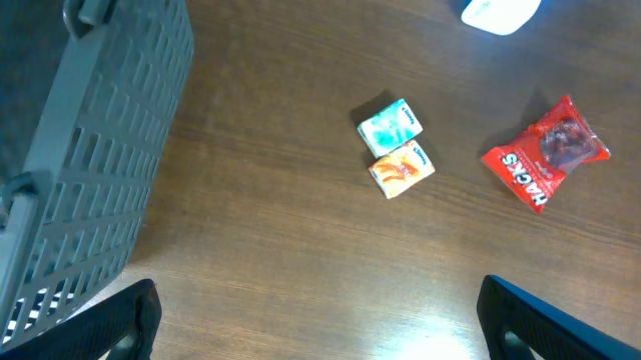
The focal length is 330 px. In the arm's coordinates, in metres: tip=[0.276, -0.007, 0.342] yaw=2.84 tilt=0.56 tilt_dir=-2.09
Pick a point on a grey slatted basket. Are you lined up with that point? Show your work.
Grey slatted basket: pixel (76, 179)
Where the gripper would land: (285, 227)
Gap right in the image: about -0.151 m
Gap up in the image: about 0.044 m
Image right, in the arm's axes = (cos(yaw), sin(yaw)) = (cos(2.84), sin(2.84)) = (-0.955, 0.297)
Image up, in the arm's axes = (-sin(yaw), cos(yaw)) = (-0.297, -0.955)
Move = gap right * image right + gap up * image up = -0.151 * (-0.955, 0.297) + 0.044 * (-0.297, -0.955) = (0.131, -0.087) m
New position = tip + move = (0.276, -0.007) + (0.131, -0.087) = (0.407, -0.094) m
Distance to move = sqrt(0.131^2 + (-0.087)^2) = 0.157 m
Lined up (within 0.02 m)? 0.157 >= 0.02, so no
